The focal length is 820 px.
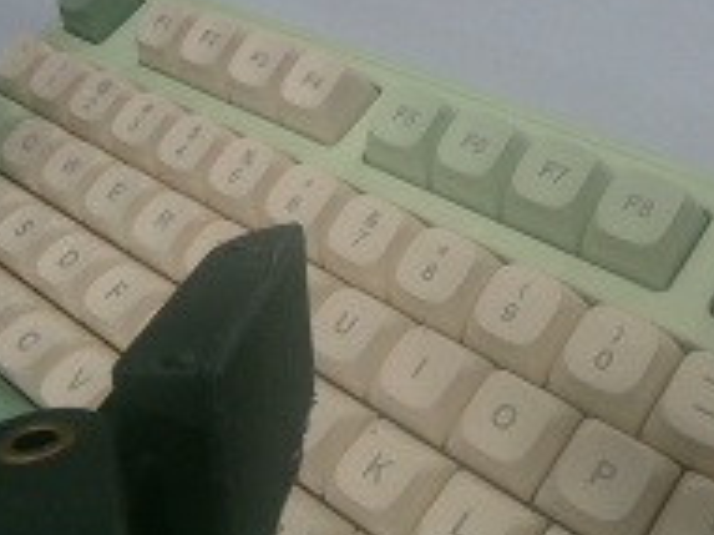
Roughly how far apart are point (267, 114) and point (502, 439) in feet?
0.346

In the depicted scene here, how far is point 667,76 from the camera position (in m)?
0.212

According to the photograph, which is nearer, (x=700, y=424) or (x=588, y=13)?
(x=700, y=424)

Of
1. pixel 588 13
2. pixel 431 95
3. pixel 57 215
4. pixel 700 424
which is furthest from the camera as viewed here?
pixel 588 13

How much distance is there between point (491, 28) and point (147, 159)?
0.110 meters

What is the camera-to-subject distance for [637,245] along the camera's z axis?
14.0cm

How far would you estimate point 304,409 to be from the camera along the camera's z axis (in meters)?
0.095

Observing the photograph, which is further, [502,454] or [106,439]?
[502,454]

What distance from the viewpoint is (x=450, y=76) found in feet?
0.781

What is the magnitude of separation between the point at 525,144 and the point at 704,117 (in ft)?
0.223

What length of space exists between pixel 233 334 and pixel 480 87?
171 mm

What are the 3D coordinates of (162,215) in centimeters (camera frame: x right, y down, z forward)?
(-4.3, -1.2, 19.1)

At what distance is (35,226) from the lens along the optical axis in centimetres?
20.3

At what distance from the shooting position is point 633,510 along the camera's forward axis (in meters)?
0.119

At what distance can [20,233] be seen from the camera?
0.667 feet

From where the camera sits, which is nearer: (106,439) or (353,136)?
(106,439)

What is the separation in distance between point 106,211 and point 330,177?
0.186ft

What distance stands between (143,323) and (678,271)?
0.351ft

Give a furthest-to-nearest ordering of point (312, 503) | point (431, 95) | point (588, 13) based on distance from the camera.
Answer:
point (588, 13) > point (431, 95) > point (312, 503)

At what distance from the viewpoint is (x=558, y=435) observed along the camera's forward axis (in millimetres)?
130

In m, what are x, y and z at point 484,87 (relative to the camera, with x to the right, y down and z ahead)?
(0.037, -0.051, 0.231)

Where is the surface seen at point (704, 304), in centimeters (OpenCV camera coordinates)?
(6.2, 0.7, 13.7)

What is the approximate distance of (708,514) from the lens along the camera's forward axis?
0.376 feet
